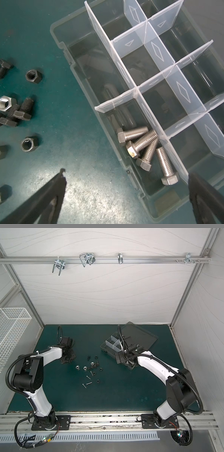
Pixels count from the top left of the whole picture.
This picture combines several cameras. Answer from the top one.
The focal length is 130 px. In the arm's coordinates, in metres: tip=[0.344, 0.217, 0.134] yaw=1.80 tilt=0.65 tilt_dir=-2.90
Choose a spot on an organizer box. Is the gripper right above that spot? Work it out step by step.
Organizer box: at (59, 35)
Spot straight below the gripper: (125, 158)
Gap right in the picture ≈ -0.105 m
Gap up in the picture ≈ 0.182 m
Picture right, in the arm's axes = (cos(yaw), sin(yaw)) = (cos(1.80), sin(1.80)) = (-0.227, 0.974)
Picture up, in the arm's axes = (-sin(yaw), cos(yaw)) = (-0.974, -0.227)
Move = gap right × picture right + gap up × picture up = -0.105 × (-0.227, 0.974) + 0.182 × (-0.974, -0.227) = (-0.153, -0.144) m
Target = tip + move = (0.344, 0.217) + (-0.153, -0.144) = (0.191, 0.073) m
Distance to move = √((-0.153)² + (-0.144)²) = 0.210 m
Lined up (within 0.02 m)? 0.210 ≥ 0.02, so no
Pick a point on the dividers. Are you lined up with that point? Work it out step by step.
Dividers: at (157, 50)
Spot straight below the gripper: (125, 158)
Gap right in the picture ≈ 0.053 m
Gap up in the picture ≈ 0.157 m
Picture right, in the arm's axes = (cos(yaw), sin(yaw)) = (cos(1.80), sin(1.80)) = (-0.227, 0.974)
Picture up, in the arm's axes = (-sin(yaw), cos(yaw)) = (-0.974, -0.227)
Move = gap right × picture right + gap up × picture up = 0.053 × (-0.227, 0.974) + 0.157 × (-0.974, -0.227) = (-0.165, 0.016) m
Target = tip + move = (0.344, 0.217) + (-0.165, 0.016) = (0.179, 0.233) m
Distance to move = √((-0.165)² + 0.016²) = 0.166 m
Lined up (within 0.02 m)? 0.166 ≥ 0.02, so no
